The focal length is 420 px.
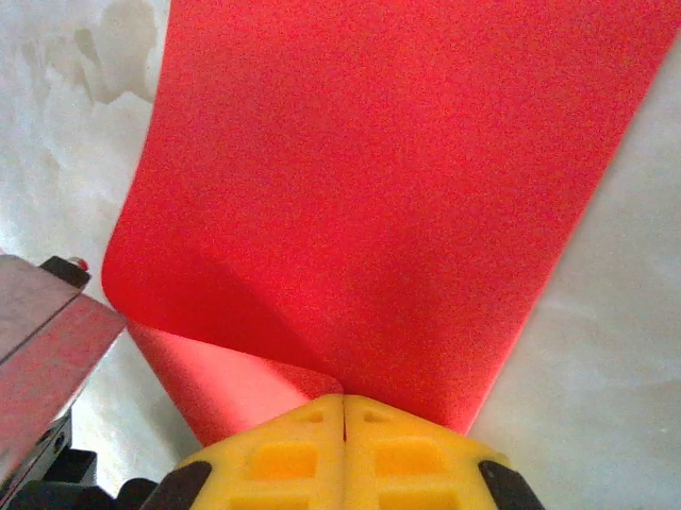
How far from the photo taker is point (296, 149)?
8.7 centimetres

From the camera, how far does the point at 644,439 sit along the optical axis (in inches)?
2.48

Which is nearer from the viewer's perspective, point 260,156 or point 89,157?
point 260,156

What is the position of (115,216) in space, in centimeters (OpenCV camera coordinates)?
(-7.1, -1.4, 13.1)

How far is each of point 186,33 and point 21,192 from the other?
0.117 metres

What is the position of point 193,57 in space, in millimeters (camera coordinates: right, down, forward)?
(-35, -48, 99)

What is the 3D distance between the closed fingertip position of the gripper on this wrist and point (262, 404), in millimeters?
24

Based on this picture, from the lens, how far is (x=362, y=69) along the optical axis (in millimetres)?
76

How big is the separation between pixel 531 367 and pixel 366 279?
3.3cm

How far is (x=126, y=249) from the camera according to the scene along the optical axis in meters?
0.128

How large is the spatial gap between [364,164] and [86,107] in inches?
3.99

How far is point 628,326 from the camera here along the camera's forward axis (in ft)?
0.201

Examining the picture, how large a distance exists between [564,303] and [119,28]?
127 mm

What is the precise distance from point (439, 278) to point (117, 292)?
0.107 meters

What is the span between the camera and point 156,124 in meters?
0.110

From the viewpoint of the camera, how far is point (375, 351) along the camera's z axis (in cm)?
8.6

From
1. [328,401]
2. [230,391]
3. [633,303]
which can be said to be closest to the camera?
[633,303]

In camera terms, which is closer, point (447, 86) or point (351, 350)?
point (447, 86)

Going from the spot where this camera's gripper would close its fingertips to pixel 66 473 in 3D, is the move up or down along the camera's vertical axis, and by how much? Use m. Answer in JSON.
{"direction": "down", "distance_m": 0.032}

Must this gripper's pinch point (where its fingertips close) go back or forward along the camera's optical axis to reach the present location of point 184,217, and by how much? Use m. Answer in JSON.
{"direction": "forward", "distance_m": 0.017}

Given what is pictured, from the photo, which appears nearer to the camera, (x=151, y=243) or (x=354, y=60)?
(x=354, y=60)

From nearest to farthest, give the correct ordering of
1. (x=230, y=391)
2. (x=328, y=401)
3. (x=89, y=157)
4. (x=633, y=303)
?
(x=633, y=303) < (x=328, y=401) < (x=230, y=391) < (x=89, y=157)

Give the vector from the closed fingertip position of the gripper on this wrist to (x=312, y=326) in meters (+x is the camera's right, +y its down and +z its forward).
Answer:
(-0.007, -0.020, 0.000)

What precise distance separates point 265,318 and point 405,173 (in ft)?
0.162

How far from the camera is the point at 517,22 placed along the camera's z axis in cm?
6.1

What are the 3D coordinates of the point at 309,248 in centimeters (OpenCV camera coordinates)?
(-0.7, -0.2, 9.0)

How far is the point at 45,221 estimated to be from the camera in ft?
0.524
